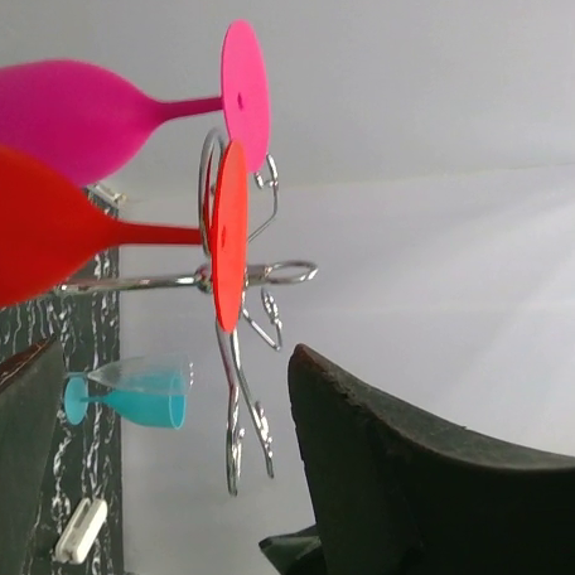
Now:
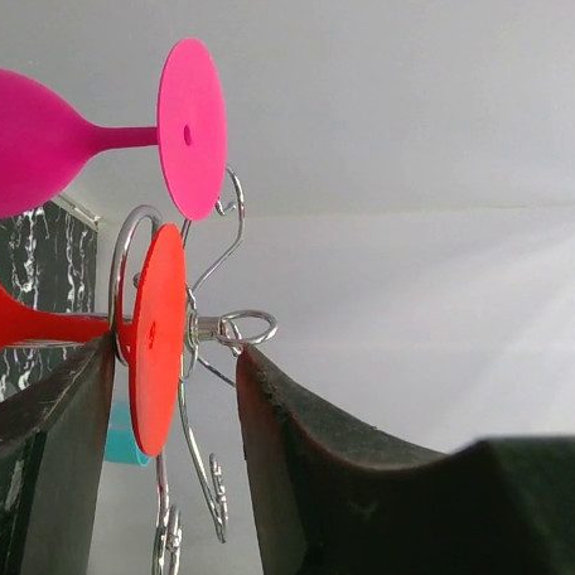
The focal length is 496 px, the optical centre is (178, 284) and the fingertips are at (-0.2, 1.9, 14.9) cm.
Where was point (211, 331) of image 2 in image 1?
[259, 274]
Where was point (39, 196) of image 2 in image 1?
[116, 160]
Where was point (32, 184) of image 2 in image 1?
[111, 150]
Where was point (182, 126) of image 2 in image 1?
[236, 94]
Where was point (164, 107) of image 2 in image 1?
[226, 78]
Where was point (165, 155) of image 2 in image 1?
[228, 117]
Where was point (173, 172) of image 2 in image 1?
[233, 130]
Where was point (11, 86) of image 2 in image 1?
[89, 73]
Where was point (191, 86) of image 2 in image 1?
[242, 58]
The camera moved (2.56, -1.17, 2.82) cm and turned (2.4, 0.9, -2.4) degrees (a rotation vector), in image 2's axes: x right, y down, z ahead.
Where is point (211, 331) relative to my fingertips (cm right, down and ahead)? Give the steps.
In image 1: (259, 274)
Lens distortion: small
Without the rotation = (259, 274) rotated by (-2.4, -0.9, 2.4) degrees = (251, 298)
Parallax in x = 251 - 211 = 40 px
Pixels from centre = 251 - 178 = 73 px
Depth = (focal length × move right - pixels from centre × move ahead) / parallax = (496 × 2.56 - 73 × 2.82) / 40 = (1269.76 - 205.86) / 40 = 1063.9 / 40 = 26.6 cm
Right of the camera = (x - centre x) × depth / focal length = (211 - 178) × 26.6 / 496 = 1.8 cm
Down from the camera = (y - centre y) × depth / focal length = (331 - 284) × 26.6 / 496 = 2.5 cm
Offset = (right, down, depth) - fingertips = (1.8, 2.5, 26.6) - (-0.2, 1.9, 14.9) = (2.0, 0.6, 11.7) cm
Would the fingertips close on that exact spot? no
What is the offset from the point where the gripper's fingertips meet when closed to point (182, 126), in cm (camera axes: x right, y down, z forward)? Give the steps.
In image 1: (236, 94)
Lens distortion: small
Without the rotation = (236, 94) rotated by (-2.4, -0.9, 2.4) degrees = (235, 120)
Parallax in x = 235 - 182 = 53 px
Pixels from centre = 235 - 178 = 57 px
Depth = (focal length × move right - pixels from centre × move ahead) / parallax = (496 × 2.56 - 57 × 2.82) / 53 = (1269.76 - 160.74) / 53 = 1109.02 / 53 = 20.9 cm
Right of the camera = (x - centre x) × depth / focal length = (182 - 178) × 20.9 / 496 = 0.2 cm
Down from the camera = (y - centre y) × depth / focal length = (126 - 284) × 20.9 / 496 = -6.7 cm
Offset = (right, down, depth) - fingertips = (0.2, -6.7, 20.9) - (-0.2, 1.9, 14.9) = (0.4, -8.6, 6.0) cm
Would the fingertips close on that exact spot? no
